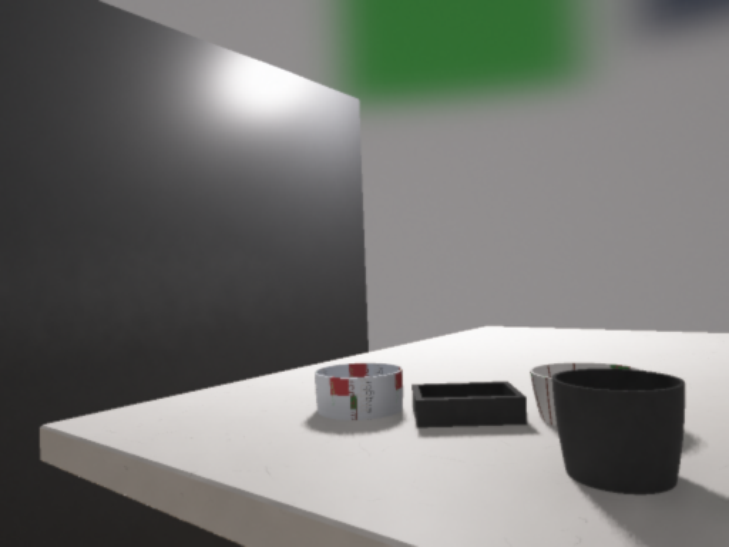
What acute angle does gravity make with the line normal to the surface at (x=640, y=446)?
84°
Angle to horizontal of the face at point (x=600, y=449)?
83°
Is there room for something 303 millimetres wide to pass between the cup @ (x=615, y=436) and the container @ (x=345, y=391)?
no
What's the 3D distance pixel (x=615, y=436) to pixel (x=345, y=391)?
209 millimetres
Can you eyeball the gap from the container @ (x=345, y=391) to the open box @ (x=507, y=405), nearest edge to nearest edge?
7 millimetres
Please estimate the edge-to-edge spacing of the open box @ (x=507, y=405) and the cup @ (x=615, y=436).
71 millimetres
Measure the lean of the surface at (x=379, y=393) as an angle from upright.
1°
